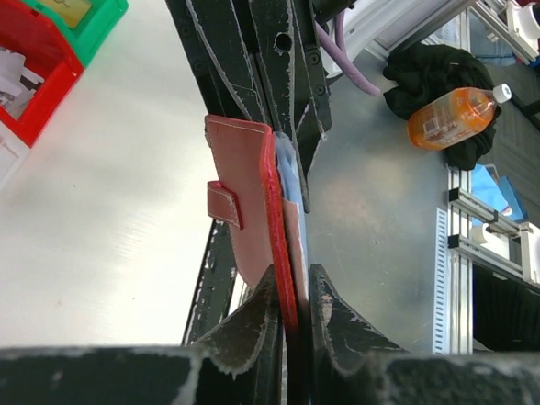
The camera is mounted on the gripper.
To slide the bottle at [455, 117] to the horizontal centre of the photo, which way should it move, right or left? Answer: left
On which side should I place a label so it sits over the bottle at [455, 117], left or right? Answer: right
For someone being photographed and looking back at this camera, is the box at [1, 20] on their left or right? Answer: right
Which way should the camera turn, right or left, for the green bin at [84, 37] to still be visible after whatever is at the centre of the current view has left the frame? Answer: left
